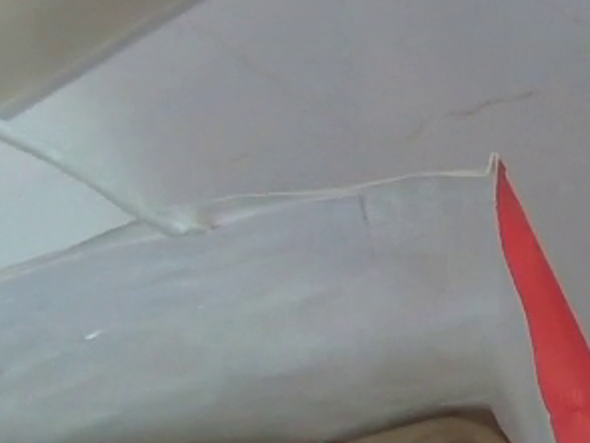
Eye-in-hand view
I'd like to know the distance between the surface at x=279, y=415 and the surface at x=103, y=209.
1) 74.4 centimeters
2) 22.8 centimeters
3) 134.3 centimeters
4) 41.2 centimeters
2)
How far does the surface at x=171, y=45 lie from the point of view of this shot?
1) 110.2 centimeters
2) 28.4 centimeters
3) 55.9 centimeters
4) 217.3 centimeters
3)
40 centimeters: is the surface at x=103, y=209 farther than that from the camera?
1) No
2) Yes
2)
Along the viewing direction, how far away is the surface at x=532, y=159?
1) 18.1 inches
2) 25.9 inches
1)
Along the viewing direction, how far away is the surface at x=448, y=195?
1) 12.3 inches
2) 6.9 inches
2)
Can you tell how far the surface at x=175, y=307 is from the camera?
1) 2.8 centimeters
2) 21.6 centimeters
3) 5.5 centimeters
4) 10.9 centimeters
2)
